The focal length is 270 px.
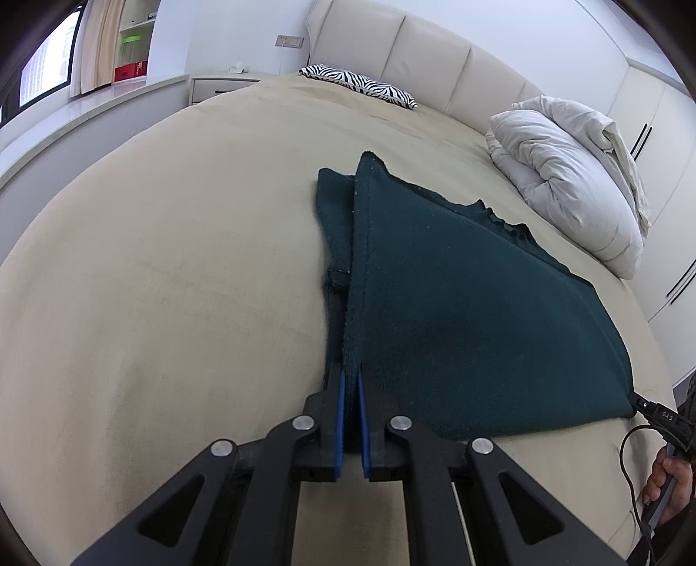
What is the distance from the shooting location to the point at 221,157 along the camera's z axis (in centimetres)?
23.3

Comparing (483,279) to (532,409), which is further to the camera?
(483,279)

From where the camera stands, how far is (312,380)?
121mm

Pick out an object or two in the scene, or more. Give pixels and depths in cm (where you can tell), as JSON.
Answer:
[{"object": "rumpled white duvet", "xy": [570, 183]}, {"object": "cream padded headboard", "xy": [426, 57]}, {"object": "zebra-striped pillow", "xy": [361, 85], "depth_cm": 98.7}, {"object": "black cable", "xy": [622, 461]}, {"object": "beige sheet", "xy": [174, 261], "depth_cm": 13.6}, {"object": "dark teal knitted garment", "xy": [457, 314], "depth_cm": 17.2}]

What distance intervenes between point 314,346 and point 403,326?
54 mm

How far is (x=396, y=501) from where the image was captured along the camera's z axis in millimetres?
93

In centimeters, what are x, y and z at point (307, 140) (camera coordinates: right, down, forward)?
(-5.7, -22.3, 32.1)

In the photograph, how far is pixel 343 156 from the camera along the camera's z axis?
1.028 feet

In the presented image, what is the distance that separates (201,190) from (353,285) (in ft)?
0.52

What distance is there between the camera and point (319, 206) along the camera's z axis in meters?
0.21

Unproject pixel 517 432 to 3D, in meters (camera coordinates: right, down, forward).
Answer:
(0.117, 0.092, 0.139)

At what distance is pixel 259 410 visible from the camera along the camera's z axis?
103mm

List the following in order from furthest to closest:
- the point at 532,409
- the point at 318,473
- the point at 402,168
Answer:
the point at 402,168 > the point at 532,409 > the point at 318,473

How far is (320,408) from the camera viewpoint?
87 millimetres

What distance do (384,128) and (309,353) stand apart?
0.56 metres

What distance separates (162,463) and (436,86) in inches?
76.02

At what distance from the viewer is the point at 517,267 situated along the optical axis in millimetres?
240

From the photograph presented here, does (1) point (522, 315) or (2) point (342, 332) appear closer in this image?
(2) point (342, 332)
